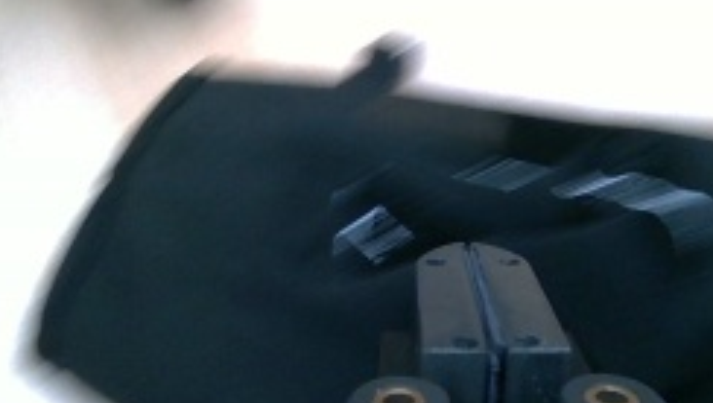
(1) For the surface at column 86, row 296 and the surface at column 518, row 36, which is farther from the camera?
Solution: the surface at column 518, row 36
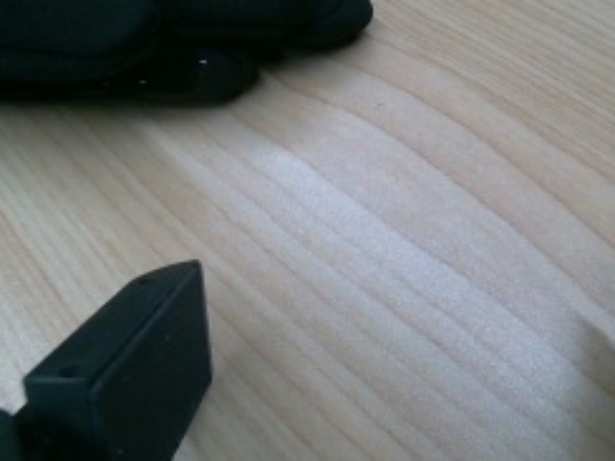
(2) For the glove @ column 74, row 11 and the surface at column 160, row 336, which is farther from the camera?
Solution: the glove @ column 74, row 11
